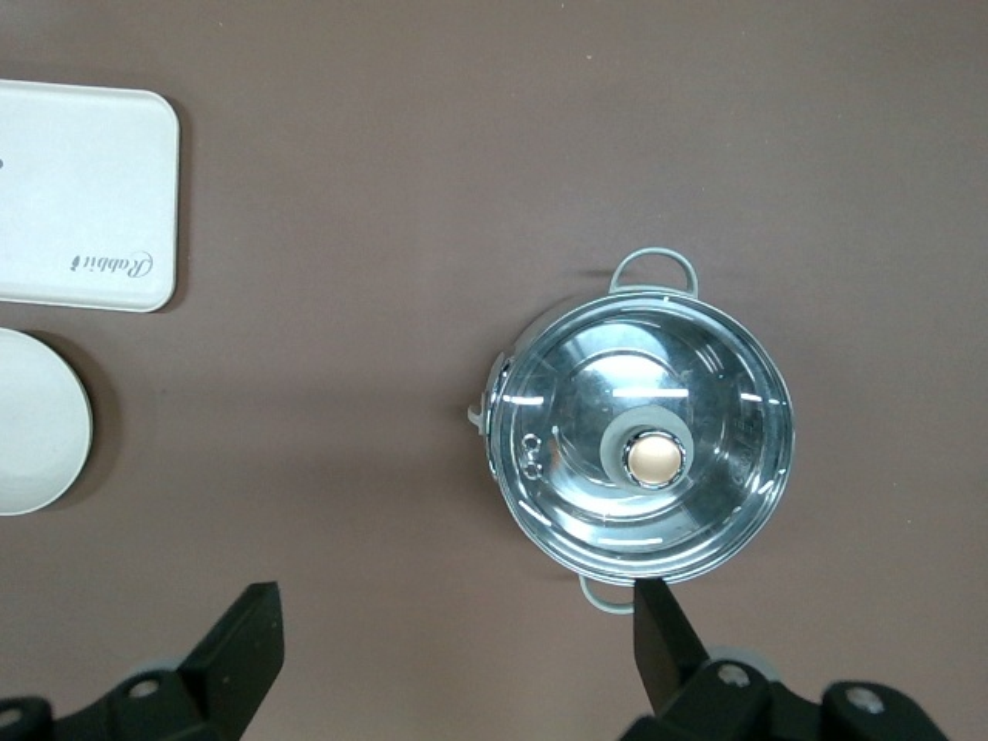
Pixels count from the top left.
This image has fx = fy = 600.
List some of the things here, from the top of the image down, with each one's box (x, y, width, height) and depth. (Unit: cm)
white rectangular box: [0, 80, 179, 232]; 60.9 cm
silver pot: [469, 247, 324, 364]; 43.2 cm
white round plate: [0, 329, 93, 187]; 63.1 cm

